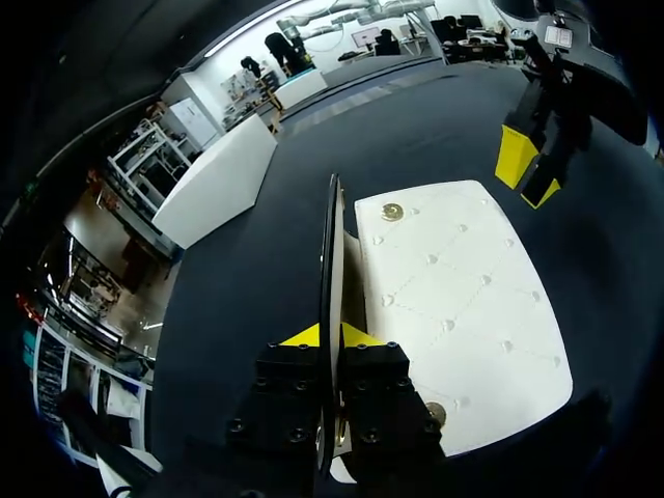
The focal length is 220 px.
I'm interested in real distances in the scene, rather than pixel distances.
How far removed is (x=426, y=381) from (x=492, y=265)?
8.8 cm

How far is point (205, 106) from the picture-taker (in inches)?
144.25

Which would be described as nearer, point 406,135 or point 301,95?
point 406,135

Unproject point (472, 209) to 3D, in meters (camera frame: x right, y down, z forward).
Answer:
(0.114, -0.031, 0.149)

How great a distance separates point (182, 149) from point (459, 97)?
451.6 cm

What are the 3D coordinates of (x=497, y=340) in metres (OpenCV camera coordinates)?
(0.092, 0.052, 0.088)

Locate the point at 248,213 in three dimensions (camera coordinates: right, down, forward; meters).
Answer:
(-0.188, -0.077, 0.470)

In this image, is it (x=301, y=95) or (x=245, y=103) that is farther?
(x=245, y=103)

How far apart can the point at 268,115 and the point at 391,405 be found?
18.264ft

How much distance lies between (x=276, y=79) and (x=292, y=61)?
33.81 inches

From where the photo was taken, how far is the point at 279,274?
29.9 cm

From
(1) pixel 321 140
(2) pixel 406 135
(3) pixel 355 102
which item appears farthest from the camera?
(3) pixel 355 102

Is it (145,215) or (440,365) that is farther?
(145,215)

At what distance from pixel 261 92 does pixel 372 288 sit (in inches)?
218.41

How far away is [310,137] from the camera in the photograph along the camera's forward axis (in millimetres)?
592

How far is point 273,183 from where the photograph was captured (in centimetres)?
50.4

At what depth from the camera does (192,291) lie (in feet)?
1.307

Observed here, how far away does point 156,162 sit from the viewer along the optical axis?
248.2 centimetres

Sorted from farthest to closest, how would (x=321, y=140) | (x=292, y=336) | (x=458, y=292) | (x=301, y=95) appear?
(x=301, y=95) > (x=321, y=140) > (x=292, y=336) > (x=458, y=292)

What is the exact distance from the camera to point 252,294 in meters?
0.301

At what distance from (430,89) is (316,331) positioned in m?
0.696

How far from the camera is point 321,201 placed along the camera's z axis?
358 mm

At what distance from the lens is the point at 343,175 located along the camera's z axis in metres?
0.375
